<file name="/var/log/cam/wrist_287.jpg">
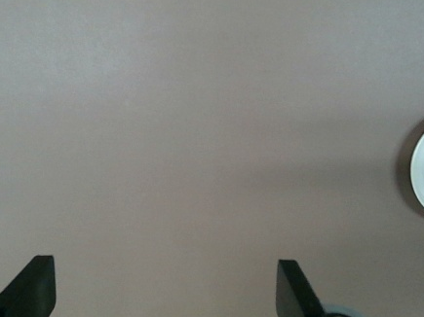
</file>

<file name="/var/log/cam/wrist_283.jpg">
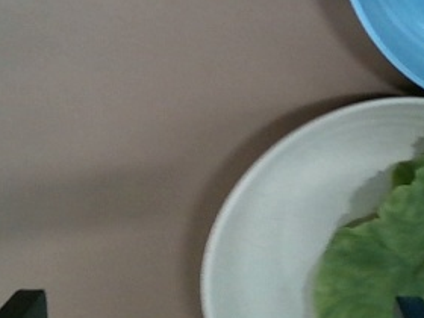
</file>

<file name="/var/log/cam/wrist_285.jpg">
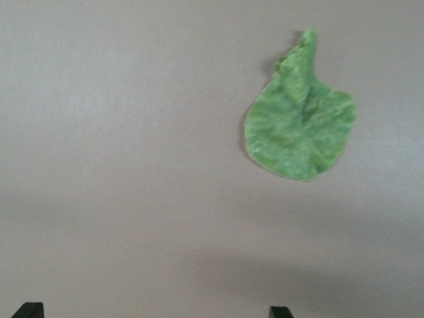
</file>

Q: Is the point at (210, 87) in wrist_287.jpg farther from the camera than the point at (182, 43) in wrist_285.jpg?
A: yes
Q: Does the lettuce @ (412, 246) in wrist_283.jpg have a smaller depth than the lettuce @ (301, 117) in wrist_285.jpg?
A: yes
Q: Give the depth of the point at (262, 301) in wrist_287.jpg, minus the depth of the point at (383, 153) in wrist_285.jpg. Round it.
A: 28 cm
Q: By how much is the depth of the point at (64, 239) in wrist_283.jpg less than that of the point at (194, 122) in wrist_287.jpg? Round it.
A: 31 cm
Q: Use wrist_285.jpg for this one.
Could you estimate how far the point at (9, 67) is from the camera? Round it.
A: about 40 cm
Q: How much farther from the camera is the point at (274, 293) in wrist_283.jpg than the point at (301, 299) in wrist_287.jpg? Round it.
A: 21 cm
